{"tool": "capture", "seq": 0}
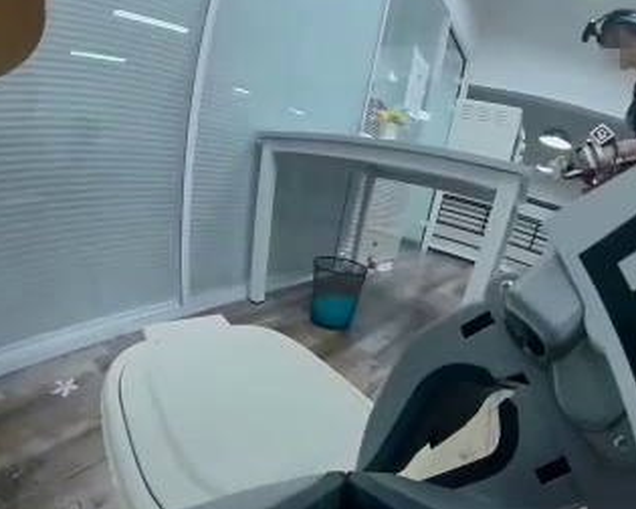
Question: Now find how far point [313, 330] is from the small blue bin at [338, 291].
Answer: around 7.6 in

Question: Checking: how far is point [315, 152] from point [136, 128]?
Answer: around 23.7 in

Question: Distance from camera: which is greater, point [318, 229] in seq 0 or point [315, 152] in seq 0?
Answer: point [318, 229] in seq 0

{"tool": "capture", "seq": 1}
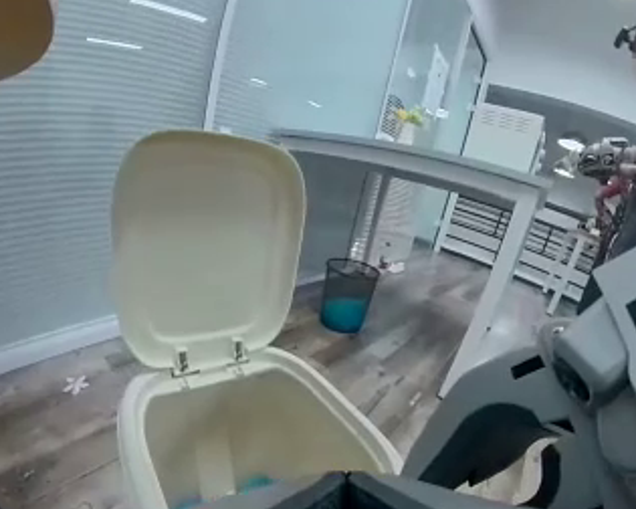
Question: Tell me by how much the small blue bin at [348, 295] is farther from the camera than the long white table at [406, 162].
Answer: around 13.3 in

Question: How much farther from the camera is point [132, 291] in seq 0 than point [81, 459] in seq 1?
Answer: 20.8 in

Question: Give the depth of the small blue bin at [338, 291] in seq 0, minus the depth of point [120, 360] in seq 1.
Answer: 17.4 in

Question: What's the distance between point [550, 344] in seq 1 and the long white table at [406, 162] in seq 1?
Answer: around 36.4 in

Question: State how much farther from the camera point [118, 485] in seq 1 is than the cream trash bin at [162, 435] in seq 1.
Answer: around 7.0 in

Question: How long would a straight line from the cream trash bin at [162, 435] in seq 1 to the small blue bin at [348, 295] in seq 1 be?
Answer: around 41.1 in

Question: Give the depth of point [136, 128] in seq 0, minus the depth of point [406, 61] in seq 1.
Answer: -37.0 in

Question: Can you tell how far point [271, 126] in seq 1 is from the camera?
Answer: around 49.8 in

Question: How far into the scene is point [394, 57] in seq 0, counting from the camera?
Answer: around 77.1 in

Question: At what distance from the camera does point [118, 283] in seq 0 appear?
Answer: around 38.3 in

